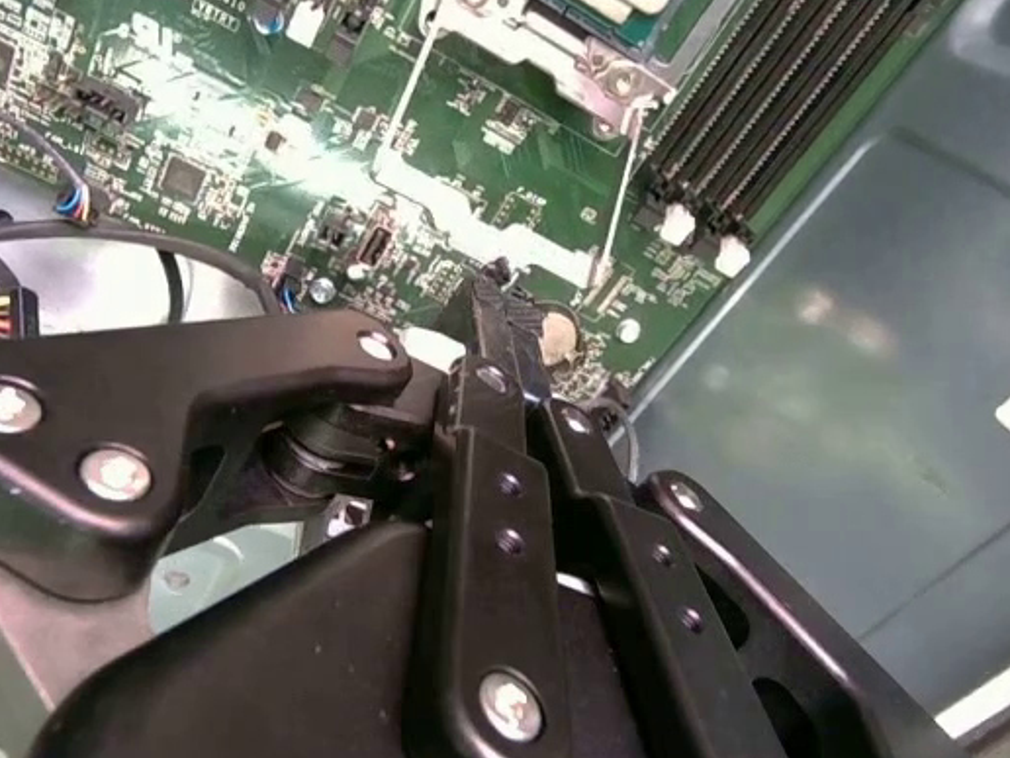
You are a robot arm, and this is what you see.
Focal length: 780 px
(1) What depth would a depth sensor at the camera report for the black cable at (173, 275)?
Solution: approximately 24.9 centimeters
